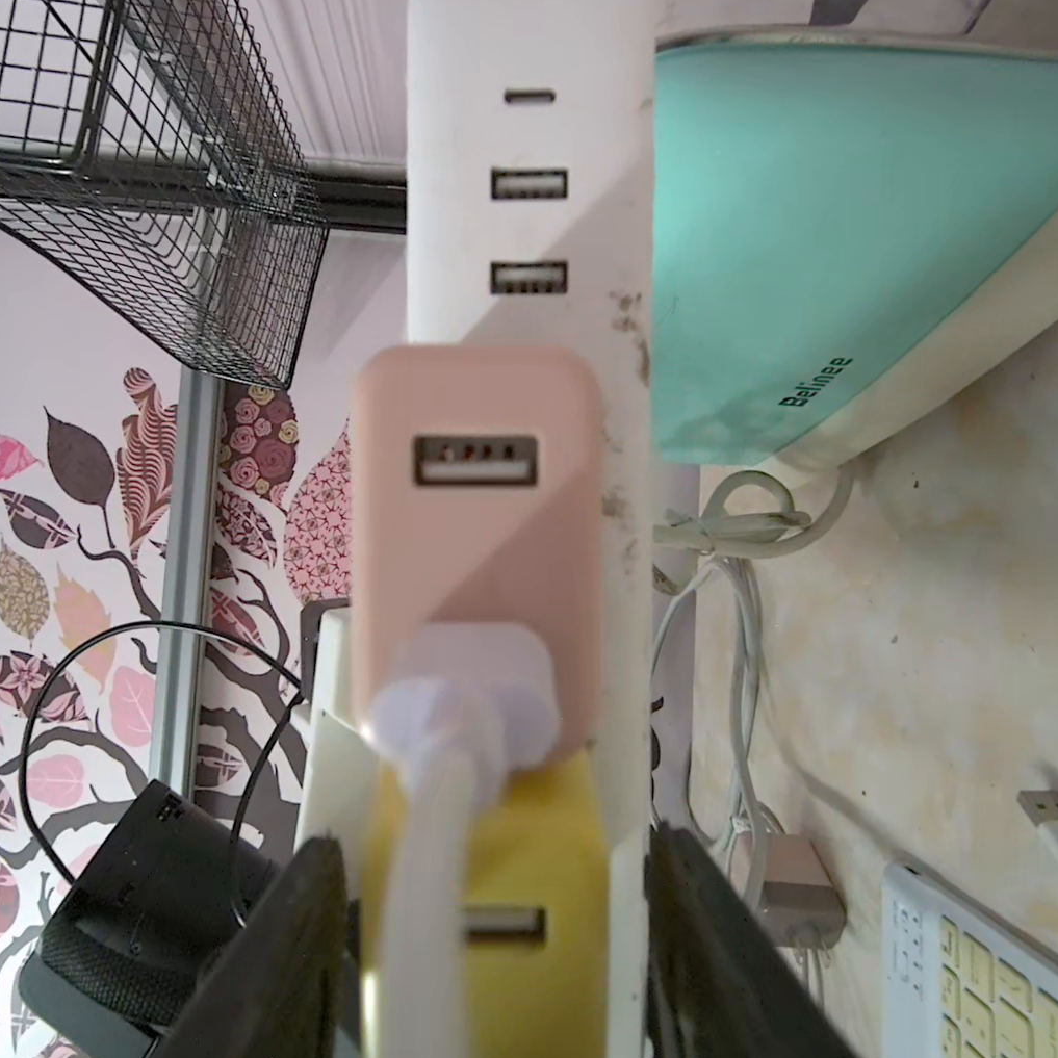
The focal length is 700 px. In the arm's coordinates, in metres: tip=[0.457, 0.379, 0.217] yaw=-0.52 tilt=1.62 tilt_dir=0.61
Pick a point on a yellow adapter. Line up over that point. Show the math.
Yellow adapter: at (552, 847)
Spot straight below the gripper: right of the picture
Offset right in the picture ≈ 0.018 m (measured in the arm's xy plane; from this camera angle, the point appears left of the landing spot)
Offset up in the picture ≈ -0.025 m
Picture right, in the arm's axes = (cos(yaw), sin(yaw)) = (cos(-0.52), sin(-0.52)) = (0.868, -0.497)
Picture up, in the arm's axes = (-sin(yaw), cos(yaw)) = (0.497, 0.868)
Move = offset right * picture right + offset up * picture up = 0.018 * (0.868, -0.497) + (-0.025) * (0.497, 0.868) = (0.003, -0.031) m
New position = tip + move = (0.457, 0.379) + (0.003, -0.031) = (0.460, 0.348) m
Length of the move = sqrt(0.003^2 + (-0.031)^2) = 0.031 m
Lined up before moving (within 0.02 m)? 0.031 >= 0.02, so no
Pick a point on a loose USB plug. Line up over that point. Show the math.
Loose USB plug: at (1050, 807)
Spot straight below the gripper: right of the picture
Offset right in the picture ≈ -0.029 m
Offset up in the picture ≈ 0.133 m
Picture right, in the arm's axes = (cos(yaw), sin(yaw)) = (cos(-0.52), sin(-0.52)) = (0.868, -0.497)
Picture up, in the arm's axes = (-sin(yaw), cos(yaw)) = (0.497, 0.868)
Move = offset right * picture right + offset up * picture up = -0.029 * (0.868, -0.497) + 0.133 * (0.497, 0.868) = (0.041, 0.130) m
New position = tip + move = (0.457, 0.379) + (0.041, 0.130) = (0.498, 0.509) m
Length of the move = sqrt(0.041^2 + 0.130^2) = 0.136 m
Lined up before moving (within 0.02 m)? 0.136 >= 0.02, so no
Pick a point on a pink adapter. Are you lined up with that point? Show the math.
Pink adapter: at (478, 521)
Spot straight below the gripper: right of the picture
Offset right in the picture ≈ 0.046 m (measured in the arm's xy plane; from this camera angle, the point appears left of the landing spot)
Offset up in the picture ≈ -0.024 m
Picture right, in the arm's axes = (cos(yaw), sin(yaw)) = (cos(-0.52), sin(-0.52)) = (0.868, -0.497)
Picture up, in the arm's axes = (-sin(yaw), cos(yaw)) = (0.497, 0.868)
Move = offset right * picture right + offset up * picture up = 0.046 * (0.868, -0.497) + (-0.024) * (0.497, 0.868) = (0.028, -0.044) m
New position = tip + move = (0.457, 0.379) + (0.028, -0.044) = (0.485, 0.335) m
Length of the move = sqrt(0.028^2 + (-0.044)^2) = 0.052 m
Lined up (within 0.02 m)? 0.052 >= 0.02, so no
